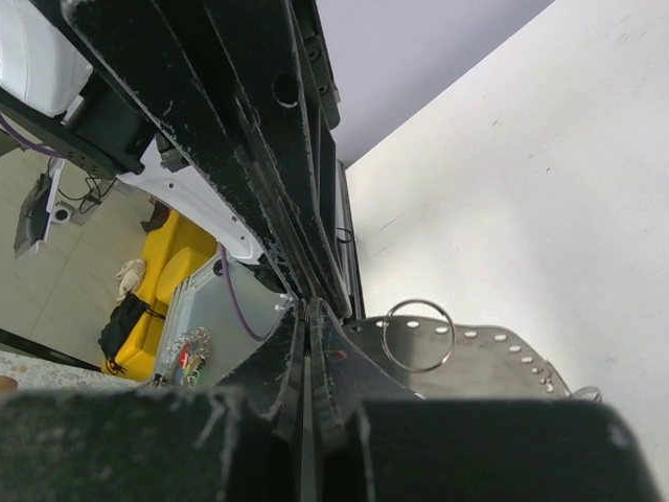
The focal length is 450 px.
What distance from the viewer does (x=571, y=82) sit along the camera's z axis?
55.3cm

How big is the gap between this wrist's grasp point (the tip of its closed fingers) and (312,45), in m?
0.091

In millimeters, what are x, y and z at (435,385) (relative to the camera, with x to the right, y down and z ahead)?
(35, 47, 160)

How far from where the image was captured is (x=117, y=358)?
7.859 ft

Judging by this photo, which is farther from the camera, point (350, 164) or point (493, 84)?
point (350, 164)

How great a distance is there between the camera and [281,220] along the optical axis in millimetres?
144

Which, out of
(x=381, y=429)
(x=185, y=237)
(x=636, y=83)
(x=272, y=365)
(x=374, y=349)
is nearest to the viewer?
(x=381, y=429)

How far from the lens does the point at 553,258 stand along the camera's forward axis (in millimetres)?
447

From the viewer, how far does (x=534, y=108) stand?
575 mm

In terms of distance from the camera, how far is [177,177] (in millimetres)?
510

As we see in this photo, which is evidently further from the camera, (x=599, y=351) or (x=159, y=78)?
(x=599, y=351)

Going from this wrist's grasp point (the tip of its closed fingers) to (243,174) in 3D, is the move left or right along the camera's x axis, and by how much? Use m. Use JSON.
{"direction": "left", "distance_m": 0.020}

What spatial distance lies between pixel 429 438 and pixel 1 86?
46.6cm

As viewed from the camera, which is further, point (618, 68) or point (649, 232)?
point (618, 68)

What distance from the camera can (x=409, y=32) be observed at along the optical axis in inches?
27.85

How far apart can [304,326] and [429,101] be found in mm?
748

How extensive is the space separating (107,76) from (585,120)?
0.521m

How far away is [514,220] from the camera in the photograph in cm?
50.5

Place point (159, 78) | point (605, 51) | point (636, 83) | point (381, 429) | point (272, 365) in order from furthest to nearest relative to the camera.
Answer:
1. point (605, 51)
2. point (636, 83)
3. point (159, 78)
4. point (272, 365)
5. point (381, 429)

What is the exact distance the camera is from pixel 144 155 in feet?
1.571

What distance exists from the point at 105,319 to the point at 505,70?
2.714 m

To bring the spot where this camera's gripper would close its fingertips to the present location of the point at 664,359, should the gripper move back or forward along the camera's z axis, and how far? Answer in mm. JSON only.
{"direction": "forward", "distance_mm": 192}

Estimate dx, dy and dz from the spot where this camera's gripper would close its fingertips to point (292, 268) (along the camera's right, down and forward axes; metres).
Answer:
(-0.006, -0.013, 0.000)

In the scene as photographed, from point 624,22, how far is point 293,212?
59.2 cm

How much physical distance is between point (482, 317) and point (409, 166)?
1.009ft

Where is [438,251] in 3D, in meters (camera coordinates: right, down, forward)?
(0.127, 0.001, 0.562)

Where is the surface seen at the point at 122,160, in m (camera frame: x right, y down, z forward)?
(-0.217, -0.092, 0.450)
